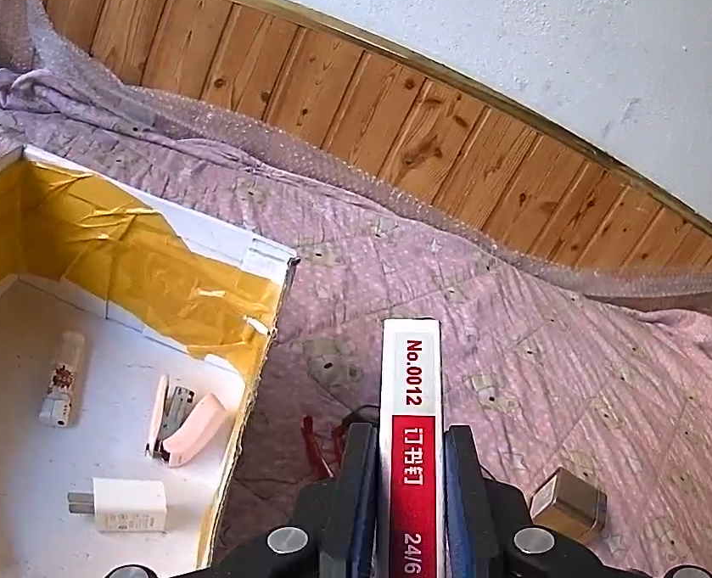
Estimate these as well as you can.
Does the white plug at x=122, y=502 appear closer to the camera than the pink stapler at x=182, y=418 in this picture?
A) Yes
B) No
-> A
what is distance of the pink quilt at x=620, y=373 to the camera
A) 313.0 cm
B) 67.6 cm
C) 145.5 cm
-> B
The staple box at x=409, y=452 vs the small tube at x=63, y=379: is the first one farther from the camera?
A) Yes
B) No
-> B
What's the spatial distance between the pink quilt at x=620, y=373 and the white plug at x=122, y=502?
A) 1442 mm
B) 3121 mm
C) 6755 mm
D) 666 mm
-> D
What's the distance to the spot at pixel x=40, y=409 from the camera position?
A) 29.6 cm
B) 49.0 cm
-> A
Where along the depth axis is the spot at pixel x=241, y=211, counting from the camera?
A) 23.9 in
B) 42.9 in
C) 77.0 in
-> A
